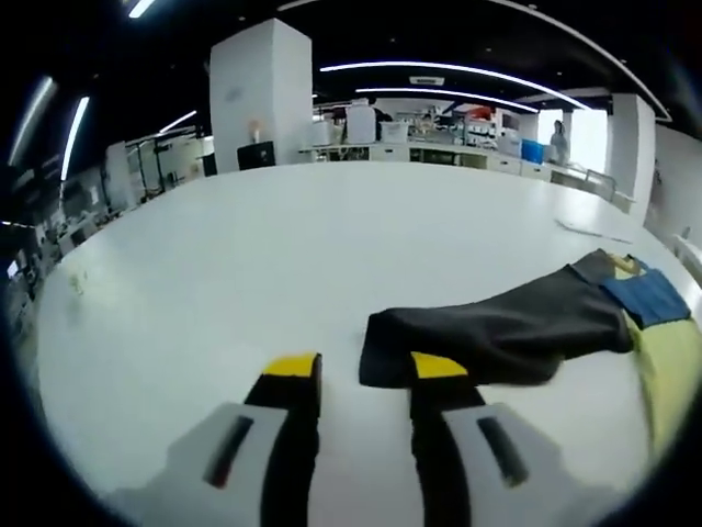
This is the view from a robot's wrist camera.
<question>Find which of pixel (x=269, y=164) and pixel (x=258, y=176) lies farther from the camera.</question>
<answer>Pixel (x=269, y=164)</answer>
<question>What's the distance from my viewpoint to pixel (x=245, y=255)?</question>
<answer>27.8 centimetres</answer>
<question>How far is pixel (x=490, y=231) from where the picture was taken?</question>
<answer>31.6 centimetres</answer>
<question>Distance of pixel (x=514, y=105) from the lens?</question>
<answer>455.0 centimetres</answer>
